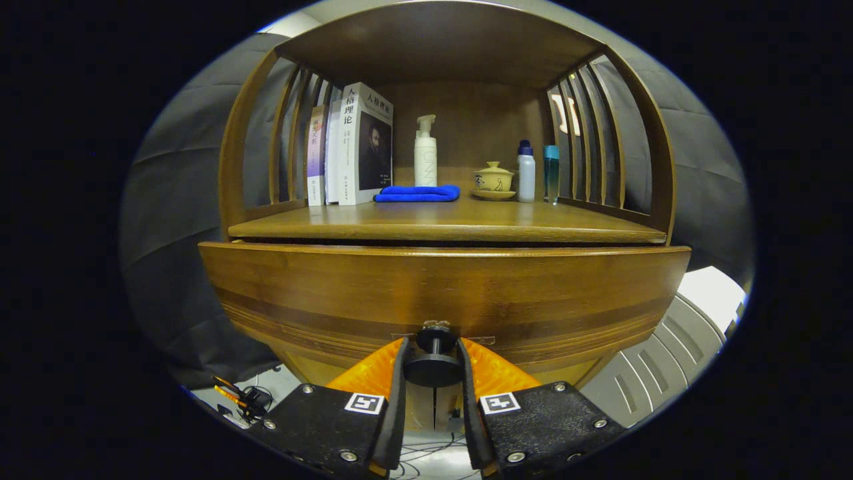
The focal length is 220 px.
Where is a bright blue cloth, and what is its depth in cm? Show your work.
Pixel: (418, 193)
Opposite edges: (378, 194), (459, 193)
Size in the image = √((459 - 378)² + (194 - 193)²) = 81 px
Physical size ≈ 13.9 cm
Distance = focal length · physical size / size in the image = 220 · 13.9 / 81 = 37.8 cm
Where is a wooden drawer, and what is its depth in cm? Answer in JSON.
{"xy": [440, 293], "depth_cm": 14.9}
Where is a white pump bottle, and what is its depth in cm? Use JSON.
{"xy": [425, 155], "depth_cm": 36.8}
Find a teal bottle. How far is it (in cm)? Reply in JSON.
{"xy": [551, 172], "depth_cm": 37.7}
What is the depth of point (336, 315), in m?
0.161
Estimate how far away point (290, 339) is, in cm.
18.1
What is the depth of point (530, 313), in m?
0.150
